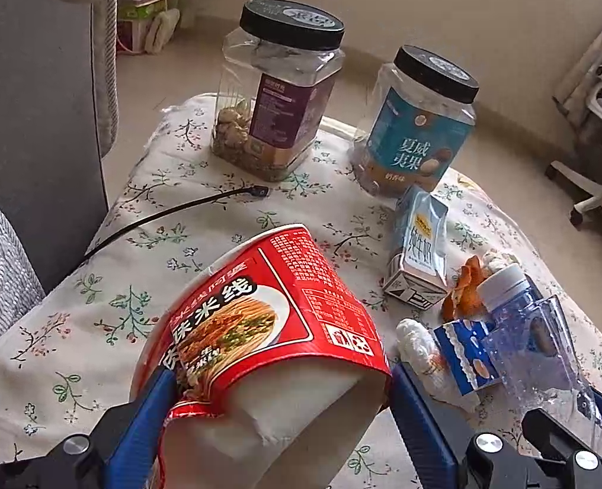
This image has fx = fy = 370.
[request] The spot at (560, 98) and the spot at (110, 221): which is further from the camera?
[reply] spot at (560, 98)
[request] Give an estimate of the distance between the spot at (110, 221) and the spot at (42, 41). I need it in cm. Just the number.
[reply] 17.1
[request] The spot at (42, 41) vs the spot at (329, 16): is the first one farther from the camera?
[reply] no
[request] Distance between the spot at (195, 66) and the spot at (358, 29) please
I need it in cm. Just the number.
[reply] 68.4
